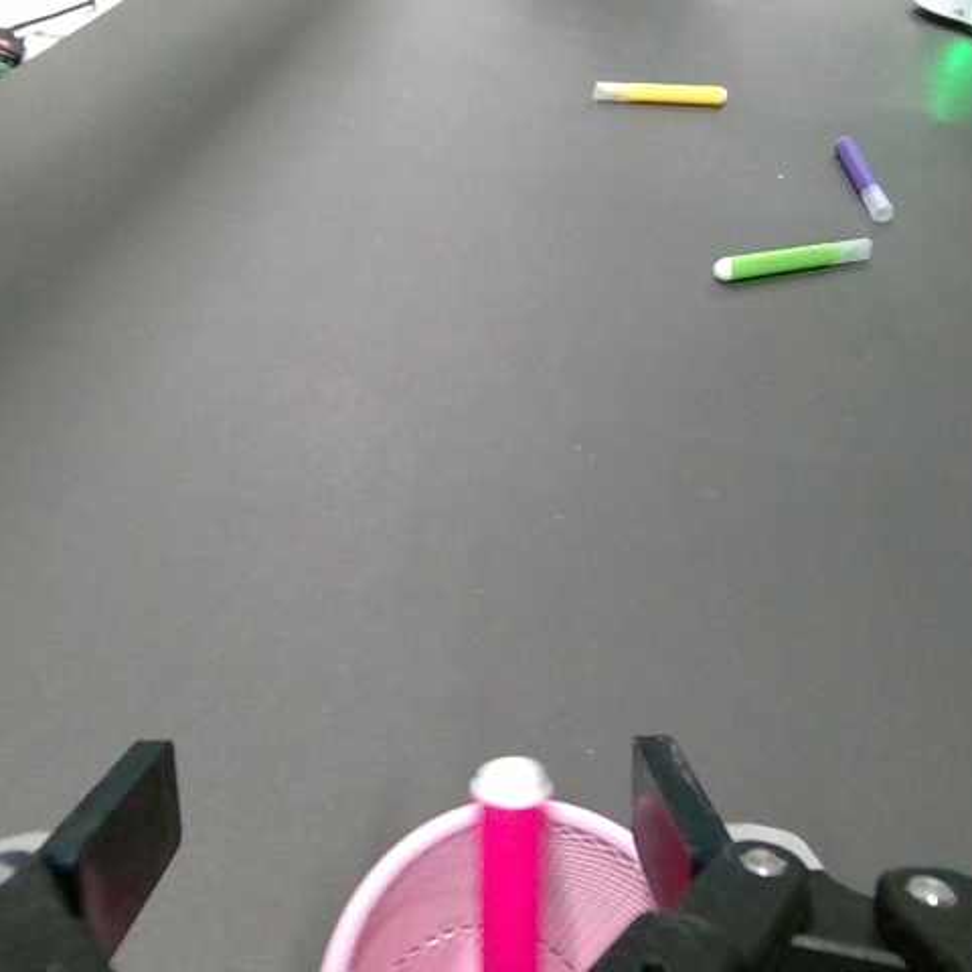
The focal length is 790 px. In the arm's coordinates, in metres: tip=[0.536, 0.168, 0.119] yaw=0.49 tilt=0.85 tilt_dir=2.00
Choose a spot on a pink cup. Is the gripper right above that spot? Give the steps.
Pink cup: at (391, 936)
Going straight down, the gripper lands at: (406, 855)
Gap right in the picture ≈ -0.004 m
Gap up in the picture ≈ -0.005 m
Picture right, in the arm's axes = (cos(yaw), sin(yaw)) = (cos(0.49), sin(0.49)) = (0.882, 0.471)
Picture up, in the arm's axes = (-sin(yaw), cos(yaw)) = (-0.471, 0.882)
Move = gap right · picture right + gap up · picture up = -0.004 · (0.882, 0.471) + (-0.005) · (-0.471, 0.882) = (-0.001, -0.006) m
New position = tip + move = (0.536, 0.168) + (-0.001, -0.006) = (0.535, 0.162) m
Distance to move = √((-0.001)² + (-0.006)²) = 0.006 m
Lined up (within 0.02 m)? 0.006 < 0.02, so yes
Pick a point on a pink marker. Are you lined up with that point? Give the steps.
Pink marker: at (511, 871)
Going straight down, the gripper lands at: (406, 855)
Gap right in the picture ≈ 0.024 m
Gap up in the picture ≈ -0.005 m
Picture right, in the arm's axes = (cos(yaw), sin(yaw)) = (cos(0.49), sin(0.49)) = (0.882, 0.471)
Picture up, in the arm's axes = (-sin(yaw), cos(yaw)) = (-0.471, 0.882)
Move = gap right · picture right + gap up · picture up = 0.024 · (0.882, 0.471) + (-0.005) · (-0.471, 0.882) = (0.024, 0.007) m
New position = tip + move = (0.536, 0.168) + (0.024, 0.007) = (0.560, 0.175) m
Distance to move = √(0.024² + 0.007²) = 0.025 m
Lined up (within 0.02 m)? 0.025 ≥ 0.02, so no
